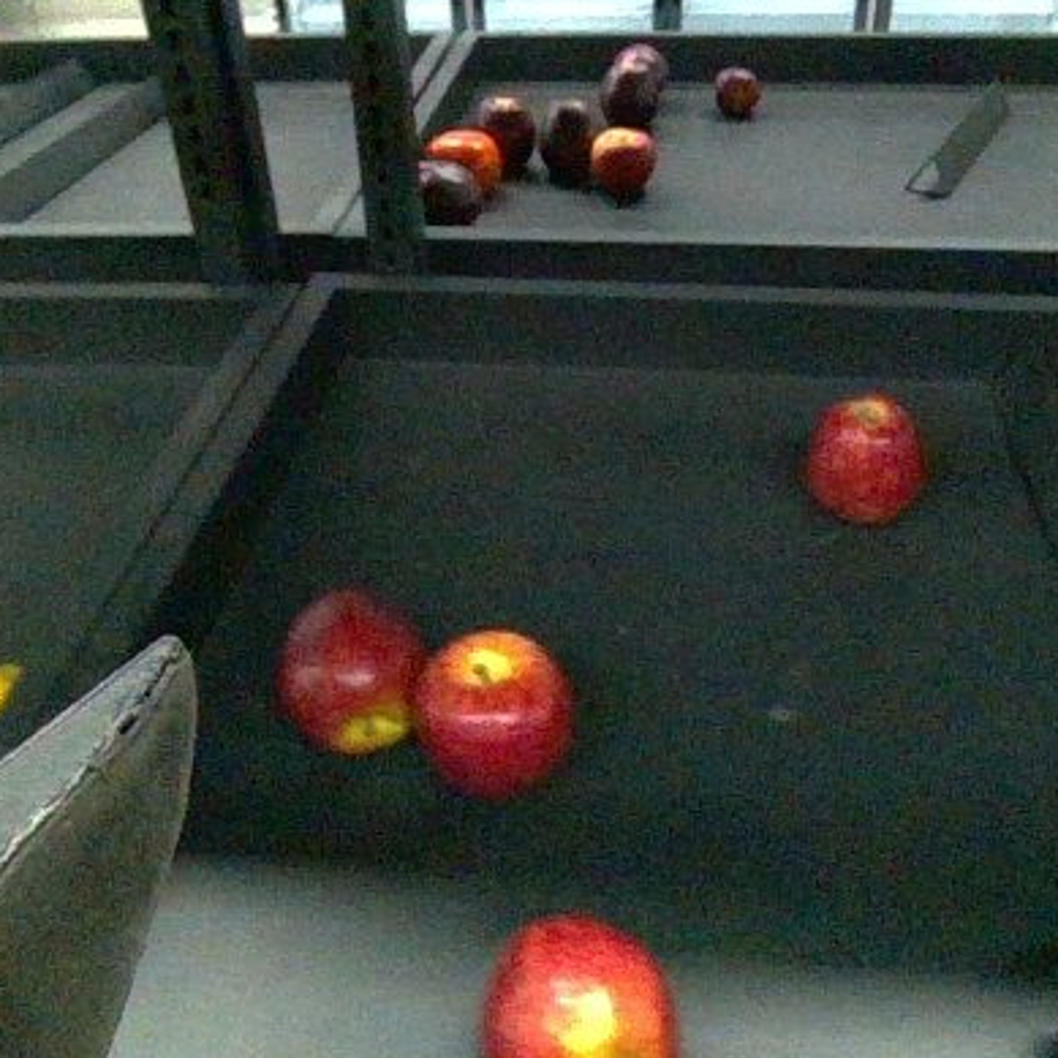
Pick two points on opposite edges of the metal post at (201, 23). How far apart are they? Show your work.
Physical size ≈ 6.9 cm
Edges: (151, 34), (239, 16)
Apparent size = √((239 − 151)² + (34 − 16)²) = 90 px
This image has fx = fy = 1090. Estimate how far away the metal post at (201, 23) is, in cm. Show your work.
Depth = focal length × physical size ÷ apparent size = 1090 × 6.9 ÷ 90 = 83.6 cm
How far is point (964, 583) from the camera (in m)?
0.728
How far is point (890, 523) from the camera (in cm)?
77.1
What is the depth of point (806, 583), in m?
0.732
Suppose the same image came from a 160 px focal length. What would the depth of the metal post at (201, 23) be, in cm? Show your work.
Depth = focal length × physical size ÷ apparent size = 160 × 6.9 ÷ 90 = 12.3 cm
